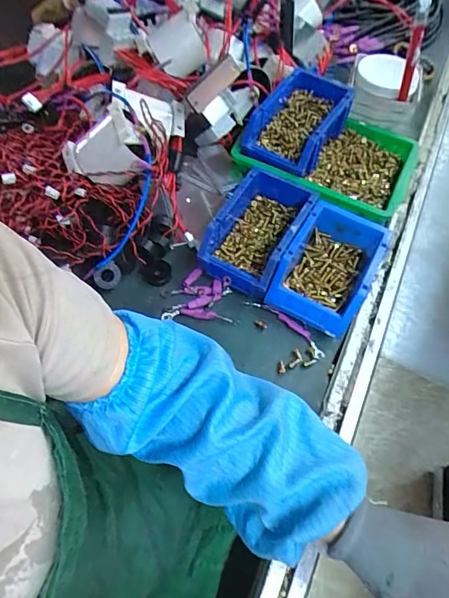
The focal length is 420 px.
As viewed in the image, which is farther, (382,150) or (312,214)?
(382,150)

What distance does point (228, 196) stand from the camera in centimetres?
61.3

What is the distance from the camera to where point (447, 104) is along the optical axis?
0.93 metres

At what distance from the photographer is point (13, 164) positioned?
0.53 m

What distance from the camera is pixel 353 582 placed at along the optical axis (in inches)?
16.55

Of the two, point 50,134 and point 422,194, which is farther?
point 422,194

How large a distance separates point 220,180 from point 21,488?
48.8 cm

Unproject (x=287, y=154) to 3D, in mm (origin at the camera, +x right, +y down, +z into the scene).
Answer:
(92, -212, 617)

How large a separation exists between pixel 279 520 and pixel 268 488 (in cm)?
3.5

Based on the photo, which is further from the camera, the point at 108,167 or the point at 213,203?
the point at 213,203

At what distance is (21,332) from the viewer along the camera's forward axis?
237 mm

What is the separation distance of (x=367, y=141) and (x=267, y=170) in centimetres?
19.8

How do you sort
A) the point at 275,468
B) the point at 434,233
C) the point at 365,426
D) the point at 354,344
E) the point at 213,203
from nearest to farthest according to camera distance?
the point at 275,468
the point at 365,426
the point at 354,344
the point at 213,203
the point at 434,233

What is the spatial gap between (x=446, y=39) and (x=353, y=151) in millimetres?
654

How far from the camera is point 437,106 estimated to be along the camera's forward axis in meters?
0.88

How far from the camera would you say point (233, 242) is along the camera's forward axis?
581 mm

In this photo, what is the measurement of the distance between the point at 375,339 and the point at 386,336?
0.063ft

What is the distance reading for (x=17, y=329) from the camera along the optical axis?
0.23m

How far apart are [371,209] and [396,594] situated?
45.2cm

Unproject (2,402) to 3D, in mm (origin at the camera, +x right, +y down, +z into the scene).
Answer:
(-124, 58, 236)

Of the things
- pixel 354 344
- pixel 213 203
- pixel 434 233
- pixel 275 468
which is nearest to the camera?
pixel 275 468

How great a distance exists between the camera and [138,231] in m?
0.56

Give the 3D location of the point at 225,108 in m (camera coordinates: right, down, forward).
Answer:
(0.001, -0.305, 0.677)
